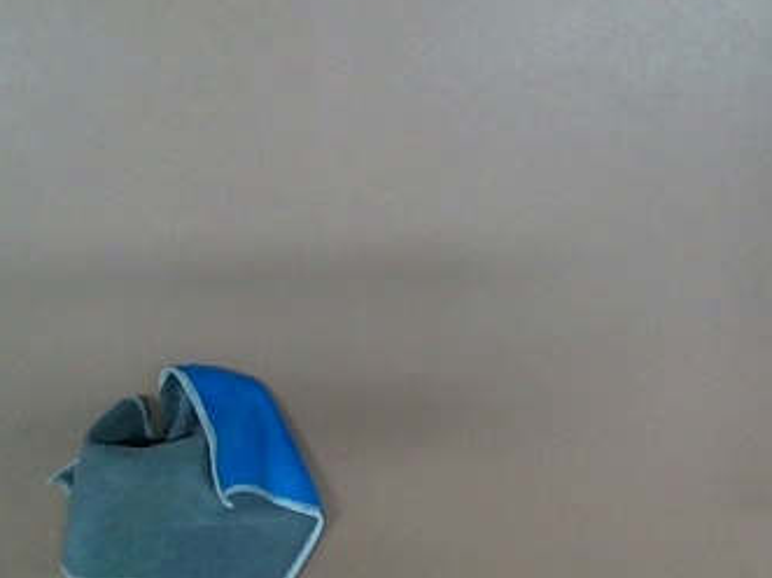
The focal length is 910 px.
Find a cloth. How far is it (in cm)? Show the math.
Pixel: (190, 499)
Opposite edges: (80, 453), (322, 529)
Span in the image = sqrt((322 - 80)^2 + (529 - 453)^2) = 254 px
Real span ≈ 17.1 cm
Depth = focal length * real span / span in the image = 910 * 17.1 / 254 = 61.3 cm
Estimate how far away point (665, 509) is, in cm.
64.1
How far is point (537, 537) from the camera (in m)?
0.649
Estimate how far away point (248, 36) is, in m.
0.579
